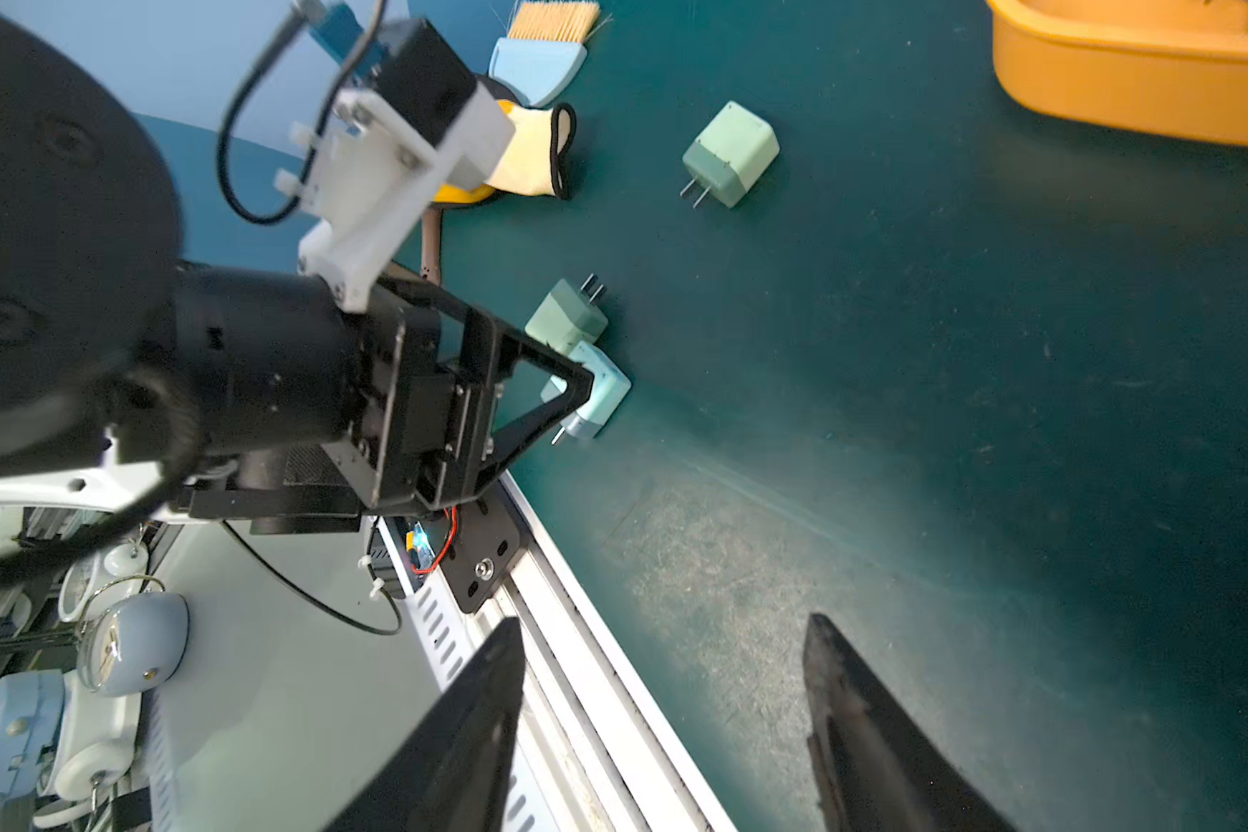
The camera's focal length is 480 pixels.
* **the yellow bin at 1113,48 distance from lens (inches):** 7.0
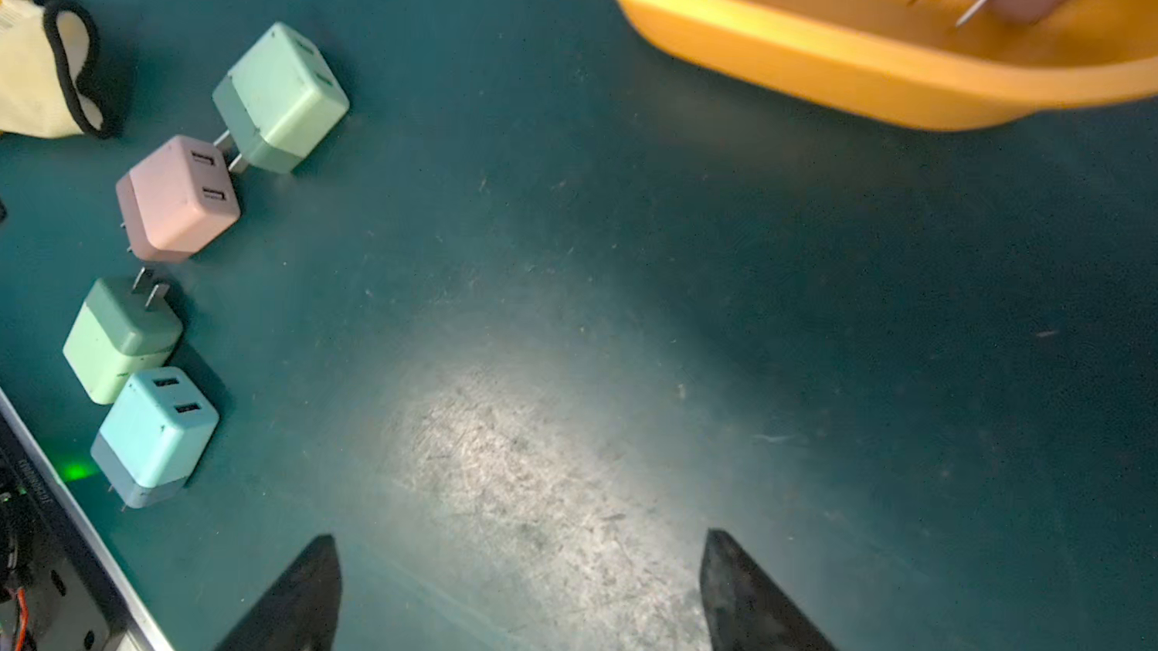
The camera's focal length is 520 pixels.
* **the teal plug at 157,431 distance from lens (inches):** 9.2
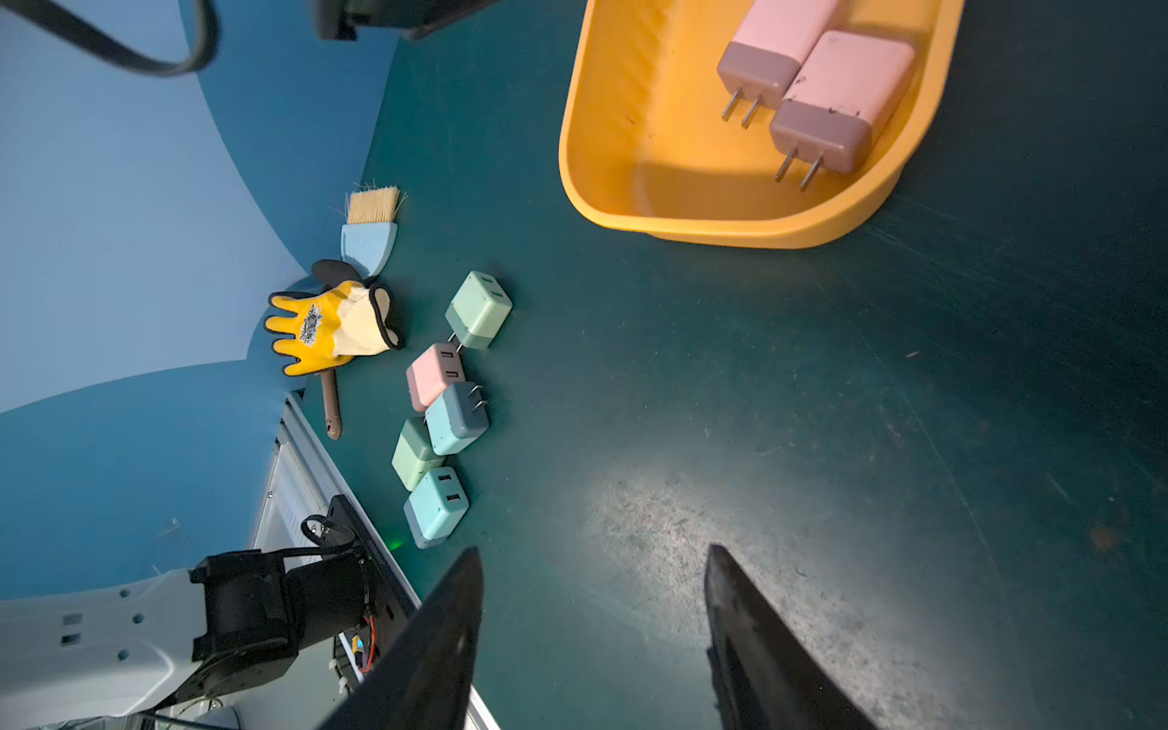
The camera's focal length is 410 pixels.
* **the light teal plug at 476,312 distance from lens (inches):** 12.5
